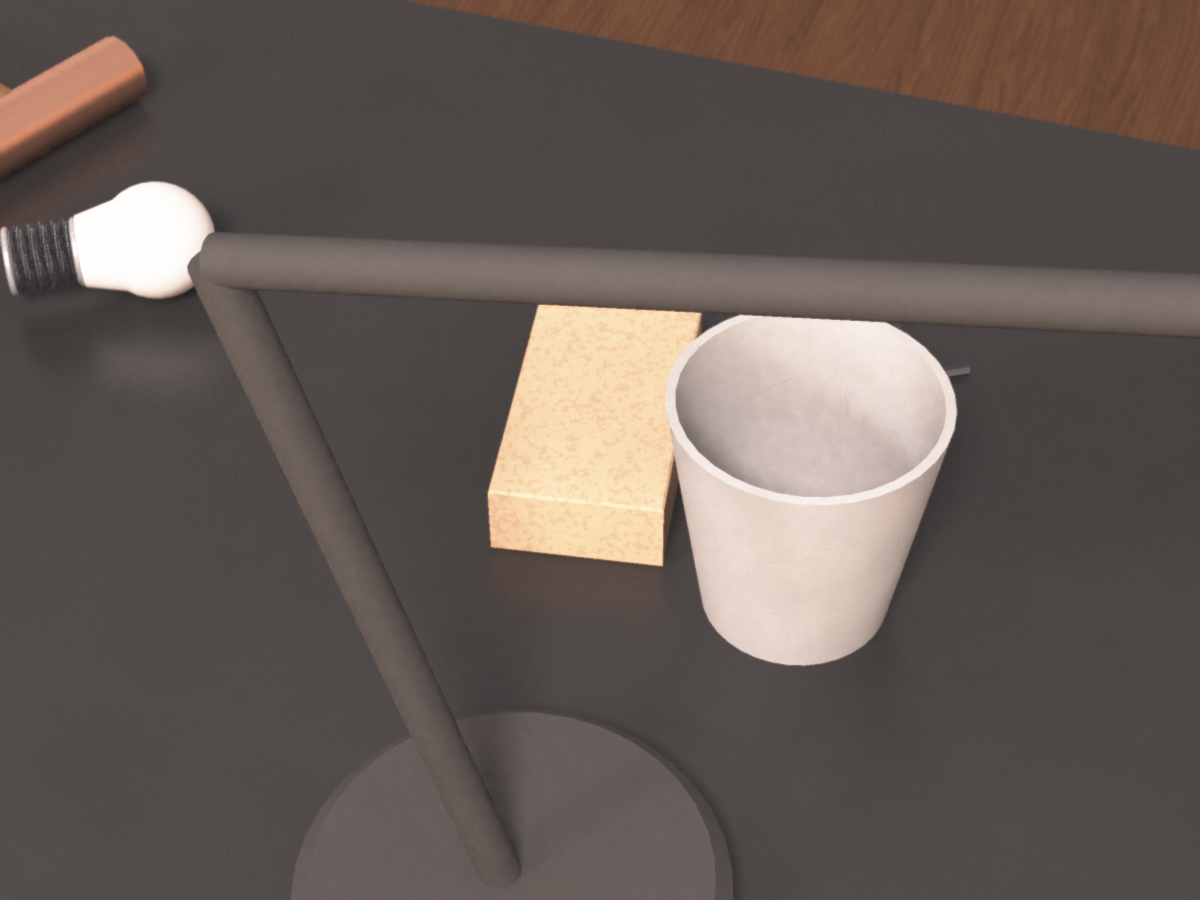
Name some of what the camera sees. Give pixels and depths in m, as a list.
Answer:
- box (591, 436): 0.715 m

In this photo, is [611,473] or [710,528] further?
[611,473]

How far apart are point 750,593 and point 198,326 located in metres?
0.25

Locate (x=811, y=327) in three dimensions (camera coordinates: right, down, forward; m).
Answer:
(0.065, -0.038, 0.673)

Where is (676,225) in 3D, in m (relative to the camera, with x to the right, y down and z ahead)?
(0.029, -0.085, 0.835)

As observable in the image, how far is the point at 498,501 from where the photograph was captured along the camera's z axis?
2.298ft

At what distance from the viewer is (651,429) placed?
71.8 cm

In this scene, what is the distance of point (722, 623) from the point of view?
0.68 meters

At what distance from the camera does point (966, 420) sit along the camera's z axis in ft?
2.49

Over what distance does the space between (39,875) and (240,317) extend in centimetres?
22.8

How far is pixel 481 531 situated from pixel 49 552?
0.462ft

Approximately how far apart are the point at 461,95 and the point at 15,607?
30.5 centimetres

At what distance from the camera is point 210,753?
2.158 ft

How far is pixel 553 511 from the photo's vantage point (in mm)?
700

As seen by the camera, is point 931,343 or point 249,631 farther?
point 931,343

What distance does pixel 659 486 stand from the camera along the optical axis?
0.70 meters

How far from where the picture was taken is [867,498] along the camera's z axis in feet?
2.01
